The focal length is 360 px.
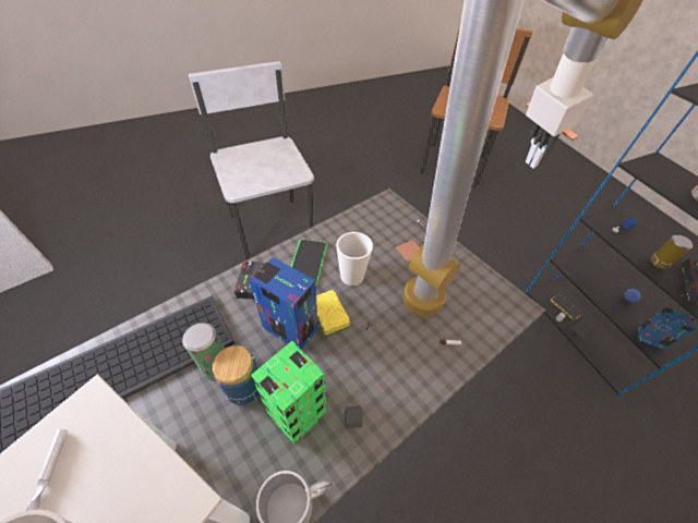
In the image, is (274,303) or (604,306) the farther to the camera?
(604,306)

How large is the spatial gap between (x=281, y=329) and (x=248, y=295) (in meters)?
0.143

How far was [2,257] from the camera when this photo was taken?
1.747 metres

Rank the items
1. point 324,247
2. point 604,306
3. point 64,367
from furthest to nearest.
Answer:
point 604,306 → point 324,247 → point 64,367

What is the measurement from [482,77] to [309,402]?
48.3cm

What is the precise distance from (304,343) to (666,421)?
68.59 inches

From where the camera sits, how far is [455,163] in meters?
0.479

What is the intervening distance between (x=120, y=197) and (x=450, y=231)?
2.400 meters

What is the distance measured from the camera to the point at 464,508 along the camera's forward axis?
4.370 ft

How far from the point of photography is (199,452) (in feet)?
2.012

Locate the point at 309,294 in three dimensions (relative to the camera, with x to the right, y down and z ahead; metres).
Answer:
(-0.070, 0.059, 0.642)

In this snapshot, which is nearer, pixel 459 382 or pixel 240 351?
pixel 240 351

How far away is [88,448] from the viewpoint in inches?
15.25

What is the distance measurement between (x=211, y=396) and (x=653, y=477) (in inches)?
67.96

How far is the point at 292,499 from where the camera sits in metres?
0.572

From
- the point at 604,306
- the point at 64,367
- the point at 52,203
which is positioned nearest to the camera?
the point at 64,367

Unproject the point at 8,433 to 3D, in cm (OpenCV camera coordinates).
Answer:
(-56.7, 28.6, 60.6)

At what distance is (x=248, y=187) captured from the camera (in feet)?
5.667

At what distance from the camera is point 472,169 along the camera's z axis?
492 mm

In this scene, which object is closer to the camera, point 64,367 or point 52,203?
point 64,367

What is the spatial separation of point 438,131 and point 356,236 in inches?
88.12

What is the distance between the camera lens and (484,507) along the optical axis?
133.6 centimetres

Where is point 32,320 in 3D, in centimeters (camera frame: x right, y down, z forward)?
(-152.1, 28.5, 175.1)
